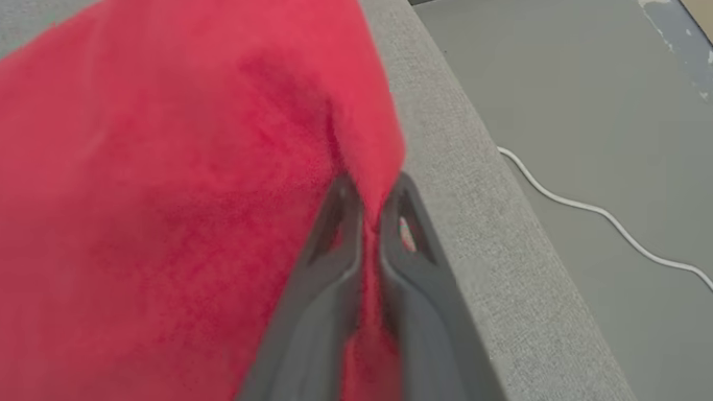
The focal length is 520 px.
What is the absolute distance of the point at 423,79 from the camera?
1.036ft

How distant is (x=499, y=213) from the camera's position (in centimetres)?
28.9

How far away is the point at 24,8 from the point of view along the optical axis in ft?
0.83

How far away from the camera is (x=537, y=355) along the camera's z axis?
0.862ft

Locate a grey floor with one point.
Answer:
[640,175]

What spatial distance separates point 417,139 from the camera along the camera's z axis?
29.5 cm

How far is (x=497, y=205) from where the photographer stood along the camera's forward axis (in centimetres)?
29.1

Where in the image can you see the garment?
[118,229]

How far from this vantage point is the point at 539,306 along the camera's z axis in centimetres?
27.4
